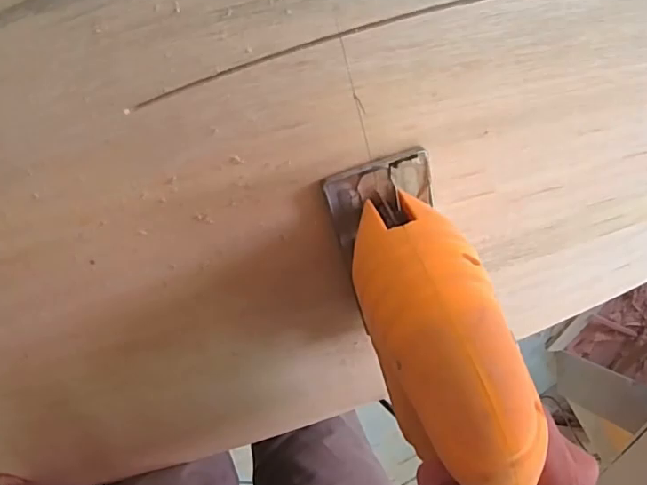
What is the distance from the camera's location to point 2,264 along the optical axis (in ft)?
0.946

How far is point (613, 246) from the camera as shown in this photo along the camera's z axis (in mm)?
443

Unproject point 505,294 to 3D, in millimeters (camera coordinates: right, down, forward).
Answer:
(153, 44, 442)

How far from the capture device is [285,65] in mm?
256

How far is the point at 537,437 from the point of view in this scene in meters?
0.193

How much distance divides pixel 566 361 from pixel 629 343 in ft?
1.713

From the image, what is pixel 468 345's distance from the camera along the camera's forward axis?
213 millimetres

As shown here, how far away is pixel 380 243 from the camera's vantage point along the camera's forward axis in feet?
0.903

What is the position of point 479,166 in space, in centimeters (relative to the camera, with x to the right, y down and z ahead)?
(9.7, -4.8, 33.0)

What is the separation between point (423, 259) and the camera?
25.2cm

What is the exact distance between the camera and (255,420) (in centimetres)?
48.2

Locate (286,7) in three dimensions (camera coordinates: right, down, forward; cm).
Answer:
(-1.7, -10.7, 23.4)

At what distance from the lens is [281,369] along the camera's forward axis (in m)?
0.433
